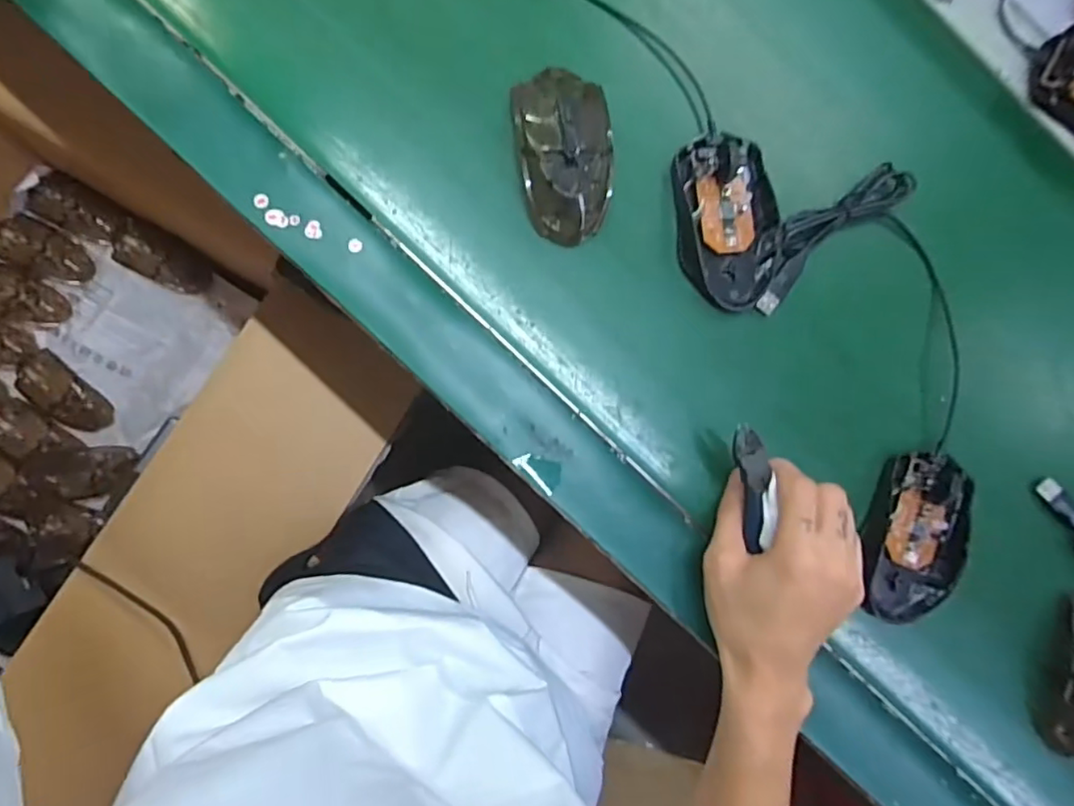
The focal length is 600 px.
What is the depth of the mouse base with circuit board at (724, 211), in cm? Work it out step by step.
Endpoints: (720, 132), (735, 313)
True span ≈ 11.8 cm
Apparent span = sqrt((735 - 720)^2 + (313 - 132)^2) = 182 px
Depth = focal length * true span / apparent span = 600 * 11.8 / 182 = 38.9 cm
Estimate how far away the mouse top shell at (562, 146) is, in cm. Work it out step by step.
Endpoints: (554, 67), (576, 246)
True span ≈ 11.5 cm
Apparent span = sqrt((576 - 554)^2 + (246 - 67)^2) = 180 px
Depth = focal length * true span / apparent span = 600 * 11.5 / 180 = 38.3 cm
